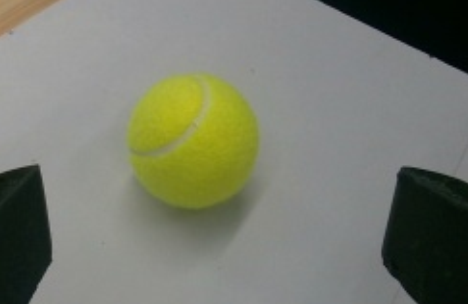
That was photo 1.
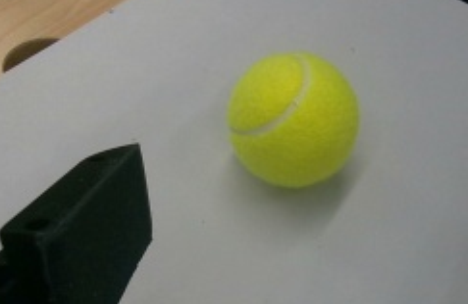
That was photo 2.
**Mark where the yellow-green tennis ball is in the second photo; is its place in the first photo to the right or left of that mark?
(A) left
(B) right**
(A) left

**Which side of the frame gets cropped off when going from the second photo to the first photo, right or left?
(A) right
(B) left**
(B) left

